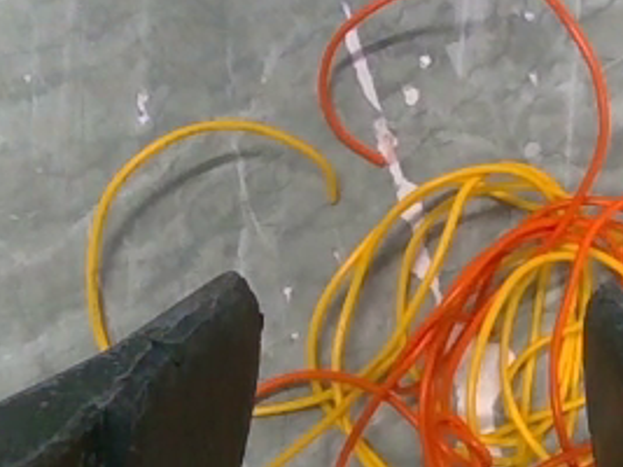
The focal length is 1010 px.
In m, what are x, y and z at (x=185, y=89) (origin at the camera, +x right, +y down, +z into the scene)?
(-0.026, -0.031, 0.220)

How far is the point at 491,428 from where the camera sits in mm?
228

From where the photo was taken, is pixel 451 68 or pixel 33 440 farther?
pixel 451 68

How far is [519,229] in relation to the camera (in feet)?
0.66

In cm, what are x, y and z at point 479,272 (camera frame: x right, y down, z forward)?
(3.6, 0.8, 21.1)

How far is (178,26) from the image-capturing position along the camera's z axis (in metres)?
0.22

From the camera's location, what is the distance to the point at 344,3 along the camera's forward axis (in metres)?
0.23

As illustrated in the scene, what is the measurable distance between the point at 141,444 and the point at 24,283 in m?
0.12

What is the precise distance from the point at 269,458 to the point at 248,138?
6.8 cm

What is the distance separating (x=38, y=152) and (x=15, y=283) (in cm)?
2.7

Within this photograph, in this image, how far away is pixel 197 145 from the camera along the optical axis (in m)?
0.22

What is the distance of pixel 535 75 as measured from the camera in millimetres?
234

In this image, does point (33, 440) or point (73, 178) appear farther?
point (73, 178)

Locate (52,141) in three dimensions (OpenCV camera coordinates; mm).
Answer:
(-52, -19, 215)

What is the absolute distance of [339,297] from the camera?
8.80 inches

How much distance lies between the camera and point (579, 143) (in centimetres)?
23.5

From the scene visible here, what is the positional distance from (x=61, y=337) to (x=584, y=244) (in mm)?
108

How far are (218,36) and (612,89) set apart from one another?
3.73 inches

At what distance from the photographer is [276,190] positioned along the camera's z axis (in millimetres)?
222
